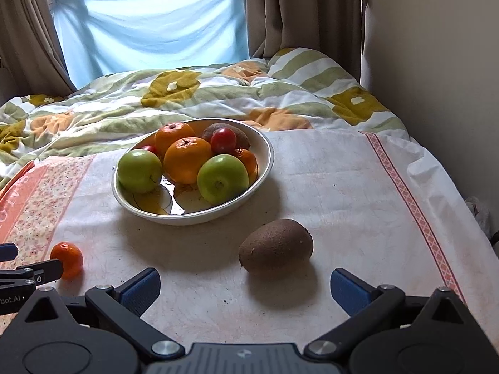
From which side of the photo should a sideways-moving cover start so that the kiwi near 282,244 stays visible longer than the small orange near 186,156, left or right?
Left
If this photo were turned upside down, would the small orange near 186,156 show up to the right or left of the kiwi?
Right
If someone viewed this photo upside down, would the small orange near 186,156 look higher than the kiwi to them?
No
